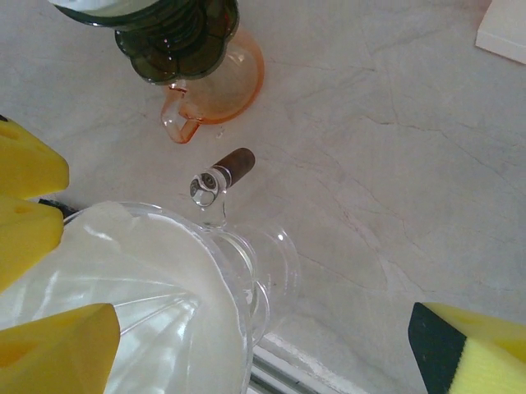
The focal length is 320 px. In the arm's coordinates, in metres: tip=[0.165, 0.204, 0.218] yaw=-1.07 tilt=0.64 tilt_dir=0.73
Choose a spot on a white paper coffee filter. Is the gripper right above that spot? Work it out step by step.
White paper coffee filter: pixel (140, 263)
Going straight down, the gripper lands at: (301, 273)
Gap right in the picture ~ -0.054 m
Gap up in the picture ~ 0.015 m
Picture right, in the arm's axes = (cos(yaw), sin(yaw)) = (cos(-1.07), sin(-1.07)) = (0.480, -0.877)
Picture up, in the arm's axes = (-sin(yaw), cos(yaw)) = (0.877, 0.480)
Move = gap right * picture right + gap up * picture up = -0.054 * (0.480, -0.877) + 0.015 * (0.877, 0.480) = (-0.013, 0.055) m
New position = tip + move = (0.165, 0.204) + (-0.013, 0.055) = (0.152, 0.259) m
Length of the move = sqrt((-0.013)**2 + 0.055**2) = 0.057 m
Lined up (within 0.02 m)? 0.057 >= 0.02, so no
